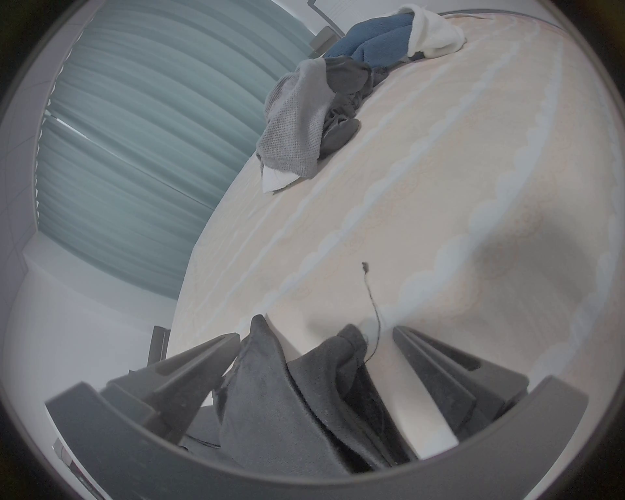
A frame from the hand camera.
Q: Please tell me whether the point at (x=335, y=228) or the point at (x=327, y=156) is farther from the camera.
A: point at (x=327, y=156)
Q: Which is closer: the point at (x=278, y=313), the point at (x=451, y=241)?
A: point at (x=451, y=241)
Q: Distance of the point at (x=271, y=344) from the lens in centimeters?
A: 13.3
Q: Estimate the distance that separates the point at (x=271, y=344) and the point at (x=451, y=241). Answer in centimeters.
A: 15.2
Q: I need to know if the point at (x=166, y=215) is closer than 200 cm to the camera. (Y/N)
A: Y
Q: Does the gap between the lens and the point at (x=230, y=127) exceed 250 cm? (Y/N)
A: N
